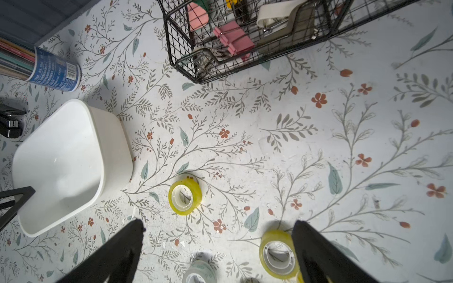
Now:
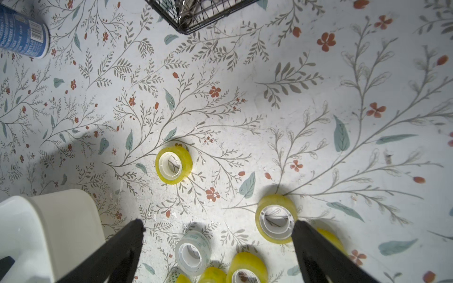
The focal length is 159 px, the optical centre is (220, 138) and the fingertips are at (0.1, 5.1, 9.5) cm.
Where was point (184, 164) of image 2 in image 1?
[195, 196]
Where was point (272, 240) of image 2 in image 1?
[275, 275]
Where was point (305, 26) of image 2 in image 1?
[301, 86]
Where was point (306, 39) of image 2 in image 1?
[303, 97]
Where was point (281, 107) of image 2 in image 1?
[282, 151]
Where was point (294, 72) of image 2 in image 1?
[292, 122]
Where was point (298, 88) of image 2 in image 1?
[296, 136]
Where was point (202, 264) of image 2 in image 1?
out of view
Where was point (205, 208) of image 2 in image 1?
[212, 238]
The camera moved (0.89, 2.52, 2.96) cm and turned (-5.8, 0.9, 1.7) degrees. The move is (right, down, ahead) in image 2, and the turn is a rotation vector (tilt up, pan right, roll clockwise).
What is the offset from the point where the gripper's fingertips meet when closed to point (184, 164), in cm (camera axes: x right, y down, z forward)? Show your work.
Same point in image 1: (195, 196)
Lens distortion: small, but non-square pixels can throw off triangulation
Estimated depth ≈ 20.8 cm
Right of the camera ≈ -4.6 cm
Down from the camera ≈ 3.2 cm
Offset = (right, down, depth) − fingertips = (-4.6, 3.2, 20.8) − (0.1, 5.1, 9.5) = (-4.7, -1.9, 11.3) cm
If I closed now, would that point be between the fingertips? no
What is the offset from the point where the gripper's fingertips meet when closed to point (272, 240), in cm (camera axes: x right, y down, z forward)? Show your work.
Same point in image 1: (275, 275)
Lens distortion: small
Corrected for the turn = (275, 275) rotated by (5.8, -0.9, -1.7) degrees = (272, 247)
Parallax in y = 247 − 240 = 7 px, too small to triangulate
Estimated depth ≈ 17.6 cm
Right of the camera ≈ 5.9 cm
Down from the camera ≈ 10.6 cm
Offset = (right, down, depth) − fingertips = (5.9, 10.6, 17.6) − (0.1, 5.1, 9.5) = (5.8, 5.5, 8.1) cm
If I closed now, would that point be between the fingertips? no
